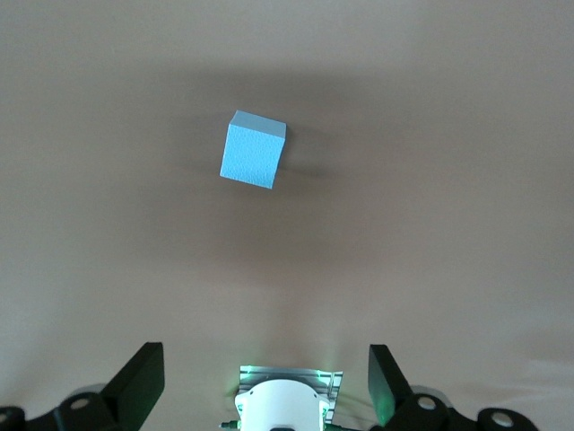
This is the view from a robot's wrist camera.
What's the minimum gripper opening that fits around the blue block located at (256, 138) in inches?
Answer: 2.3 inches.
